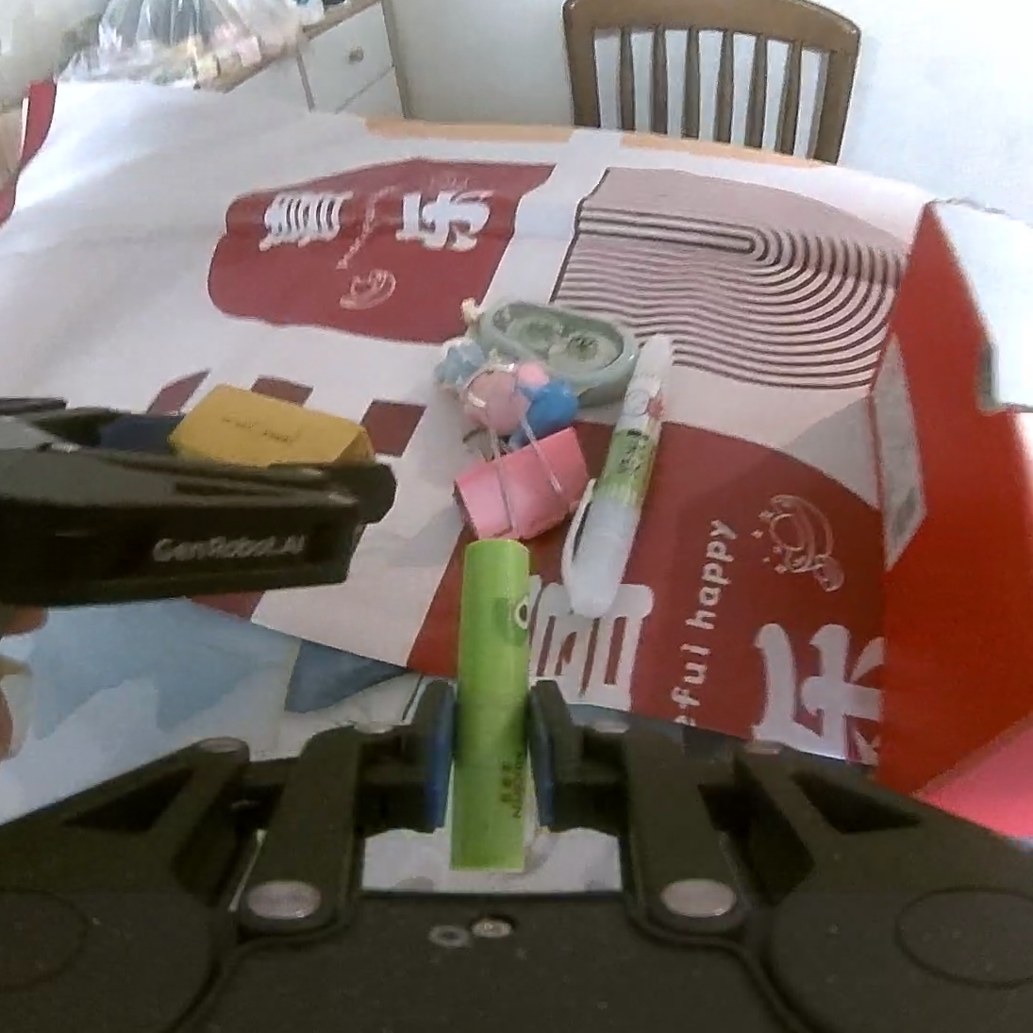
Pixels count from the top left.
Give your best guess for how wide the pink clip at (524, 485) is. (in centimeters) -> 3.3
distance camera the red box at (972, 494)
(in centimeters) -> 16.7
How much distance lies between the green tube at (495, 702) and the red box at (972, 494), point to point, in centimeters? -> 14.8
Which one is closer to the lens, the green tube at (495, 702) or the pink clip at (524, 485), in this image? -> green tube
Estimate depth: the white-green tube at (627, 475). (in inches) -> 10.2
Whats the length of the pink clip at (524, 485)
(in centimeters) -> 5.1
